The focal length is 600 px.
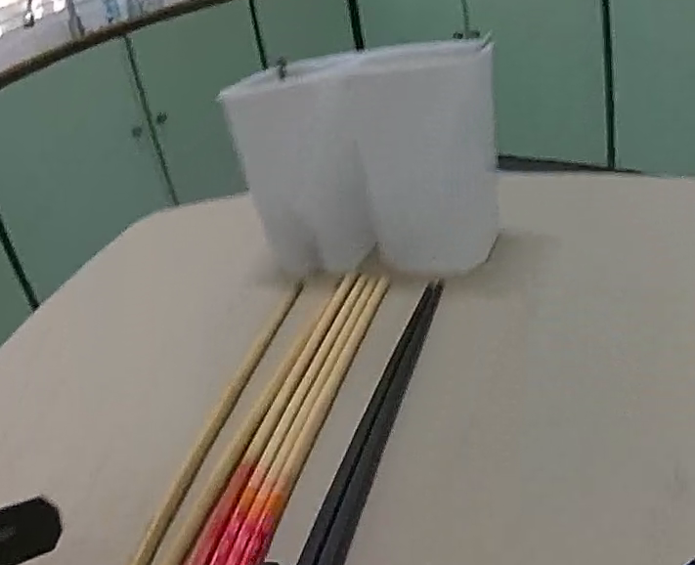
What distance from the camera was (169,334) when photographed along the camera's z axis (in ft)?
1.183

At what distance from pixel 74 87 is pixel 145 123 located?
24.3cm

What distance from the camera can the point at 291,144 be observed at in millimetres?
332

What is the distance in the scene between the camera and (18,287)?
1.436m

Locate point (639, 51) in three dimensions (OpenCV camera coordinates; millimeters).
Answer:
(749, -677, 1429)

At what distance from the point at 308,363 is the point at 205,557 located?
11.7 cm

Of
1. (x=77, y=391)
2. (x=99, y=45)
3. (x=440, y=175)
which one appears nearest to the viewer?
(x=440, y=175)

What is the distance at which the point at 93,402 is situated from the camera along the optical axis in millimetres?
320

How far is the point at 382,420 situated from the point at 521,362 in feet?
0.222

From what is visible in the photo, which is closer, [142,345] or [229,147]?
[142,345]

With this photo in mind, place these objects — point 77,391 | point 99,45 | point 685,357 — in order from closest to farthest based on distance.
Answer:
1. point 685,357
2. point 77,391
3. point 99,45

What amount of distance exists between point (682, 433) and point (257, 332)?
22.7cm

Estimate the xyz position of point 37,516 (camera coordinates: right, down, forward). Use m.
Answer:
(-0.105, 0.067, 0.166)

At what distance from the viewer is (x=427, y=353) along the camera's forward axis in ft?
0.906

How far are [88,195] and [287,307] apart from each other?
54.52 inches

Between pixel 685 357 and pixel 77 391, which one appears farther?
pixel 77 391

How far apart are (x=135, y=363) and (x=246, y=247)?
137 mm

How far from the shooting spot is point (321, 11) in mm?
1978

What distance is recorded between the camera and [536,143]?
1.824 meters

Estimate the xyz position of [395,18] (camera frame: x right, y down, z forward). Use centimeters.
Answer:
(12.1, -93.7, 197.1)

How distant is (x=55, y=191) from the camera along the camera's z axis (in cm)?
145.7

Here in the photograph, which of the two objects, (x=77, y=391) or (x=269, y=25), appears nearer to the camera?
(x=77, y=391)

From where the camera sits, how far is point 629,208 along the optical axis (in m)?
0.368
